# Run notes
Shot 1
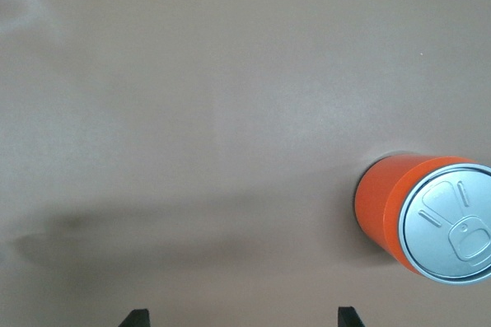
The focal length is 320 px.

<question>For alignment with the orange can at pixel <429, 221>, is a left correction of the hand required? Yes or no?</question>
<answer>No.</answer>
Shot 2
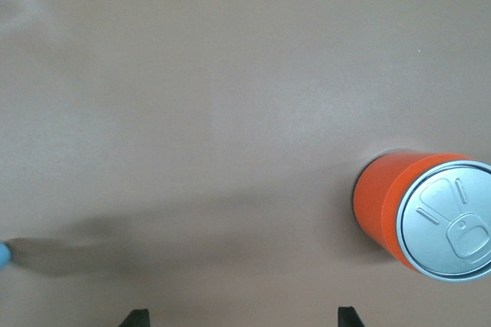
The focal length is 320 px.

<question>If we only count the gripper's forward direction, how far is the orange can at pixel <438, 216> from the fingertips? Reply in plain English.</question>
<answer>In the pointing direction, the distance still to close between the jaws and the orange can at pixel <438, 216> is 259 mm.</answer>
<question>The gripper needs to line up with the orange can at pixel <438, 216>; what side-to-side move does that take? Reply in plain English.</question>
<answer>The off-center distance of the orange can at pixel <438, 216> from the gripper centerline is 243 mm right.</answer>
